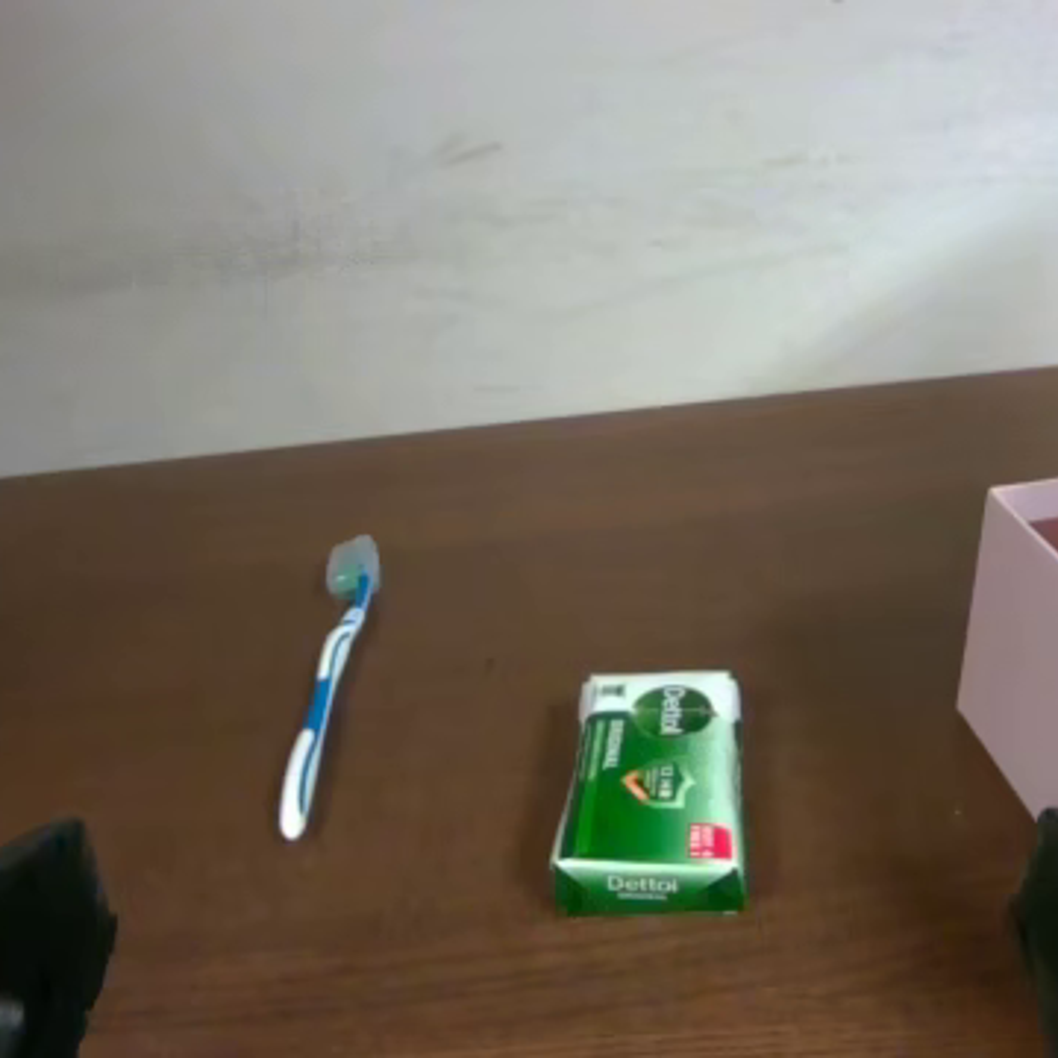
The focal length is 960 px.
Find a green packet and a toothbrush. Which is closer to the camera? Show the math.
Green packet: pixel (648, 841), depth ~ 28.0 cm
Toothbrush: pixel (354, 574), depth ~ 46.1 cm
Compare the depths: 28.0 < 46.1
Closer to the camera: green packet
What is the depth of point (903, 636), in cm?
39.3
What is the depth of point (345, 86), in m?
0.53
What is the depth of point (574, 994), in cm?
26.7
